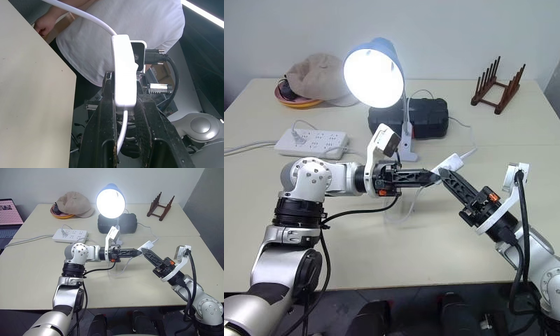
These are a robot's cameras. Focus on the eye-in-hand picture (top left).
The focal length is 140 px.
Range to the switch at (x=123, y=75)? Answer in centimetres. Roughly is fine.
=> Around 9 centimetres
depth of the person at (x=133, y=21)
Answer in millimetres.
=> Around 637 millimetres
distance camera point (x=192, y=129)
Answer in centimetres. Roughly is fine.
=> Around 28 centimetres
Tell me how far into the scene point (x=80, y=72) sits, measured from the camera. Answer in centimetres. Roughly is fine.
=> Around 73 centimetres
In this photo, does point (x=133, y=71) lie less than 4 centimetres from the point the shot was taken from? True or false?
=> False
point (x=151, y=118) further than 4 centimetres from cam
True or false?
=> True
